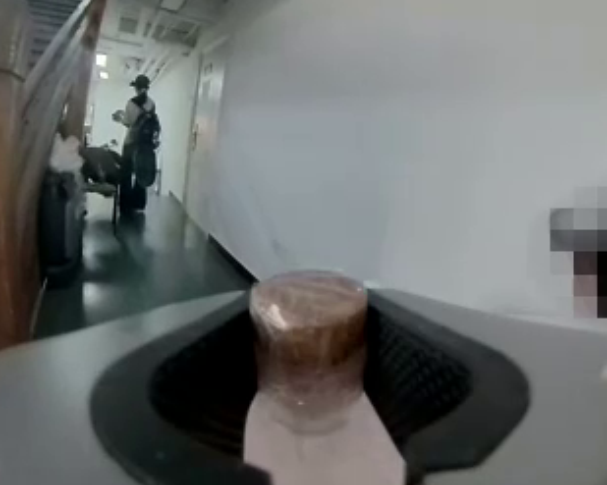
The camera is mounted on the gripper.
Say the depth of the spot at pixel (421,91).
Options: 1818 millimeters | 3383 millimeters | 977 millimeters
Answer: 977 millimeters
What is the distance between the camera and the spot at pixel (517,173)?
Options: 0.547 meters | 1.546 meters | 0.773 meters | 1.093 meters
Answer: 0.773 meters
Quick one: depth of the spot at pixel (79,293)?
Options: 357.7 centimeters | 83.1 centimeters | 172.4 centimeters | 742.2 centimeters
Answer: 172.4 centimeters
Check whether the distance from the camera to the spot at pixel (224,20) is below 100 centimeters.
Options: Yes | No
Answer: No
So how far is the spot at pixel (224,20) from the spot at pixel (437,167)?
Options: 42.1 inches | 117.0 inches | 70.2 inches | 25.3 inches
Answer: 117.0 inches
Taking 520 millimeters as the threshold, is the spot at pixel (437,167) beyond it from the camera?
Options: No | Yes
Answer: Yes
